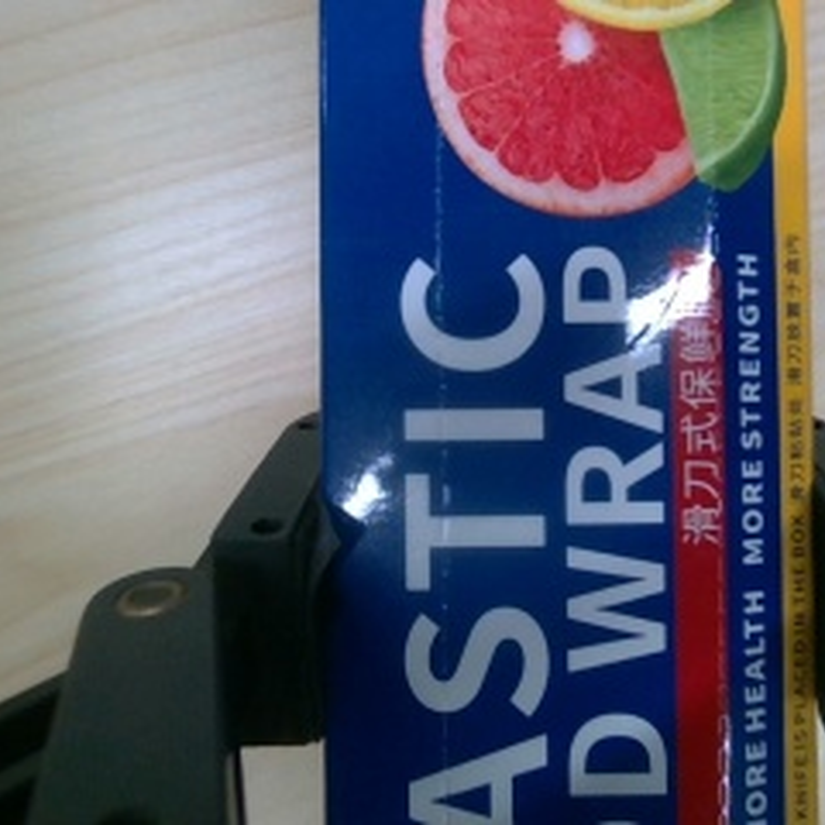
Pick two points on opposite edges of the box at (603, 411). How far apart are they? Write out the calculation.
True size ≈ 5.1 cm
Opposite edges: (323, 414), (807, 409)
Size in the image = √((807 - 323)² + (414 - 409)²) = 484 px
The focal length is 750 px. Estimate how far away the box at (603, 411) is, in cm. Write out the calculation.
Depth = focal length · true size / size in the image = 750 · 5.1 / 484 = 7.9 cm
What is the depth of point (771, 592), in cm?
7.8
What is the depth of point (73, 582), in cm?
17.6
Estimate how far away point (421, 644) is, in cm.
7.7
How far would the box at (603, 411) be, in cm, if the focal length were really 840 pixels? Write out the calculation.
Depth = focal length · true size / size in the image = 840 · 5.1 / 484 = 8.9 cm
